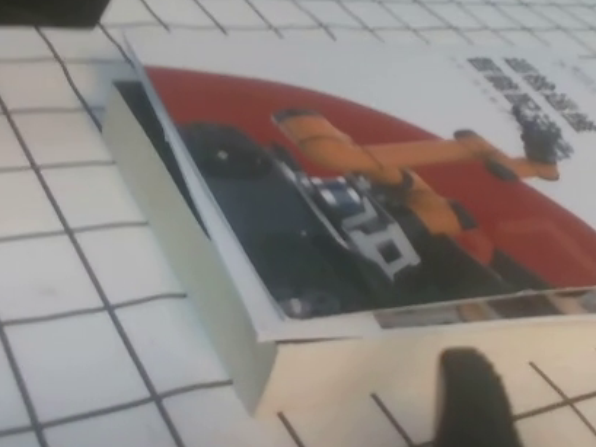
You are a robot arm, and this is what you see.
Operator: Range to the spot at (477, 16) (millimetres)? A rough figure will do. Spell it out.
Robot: Seven hundred eighteen millimetres
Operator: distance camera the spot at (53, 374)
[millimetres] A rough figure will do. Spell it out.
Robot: Three hundred one millimetres
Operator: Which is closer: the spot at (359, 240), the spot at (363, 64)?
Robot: The spot at (359, 240)
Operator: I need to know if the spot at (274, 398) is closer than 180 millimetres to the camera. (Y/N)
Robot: N
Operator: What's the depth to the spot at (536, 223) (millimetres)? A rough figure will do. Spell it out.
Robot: Three hundred eighty-eight millimetres
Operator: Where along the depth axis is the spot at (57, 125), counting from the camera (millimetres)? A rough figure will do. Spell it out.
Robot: Four hundred twenty-eight millimetres
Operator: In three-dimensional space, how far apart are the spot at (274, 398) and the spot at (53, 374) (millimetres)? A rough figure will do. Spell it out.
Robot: Seventy-six millimetres
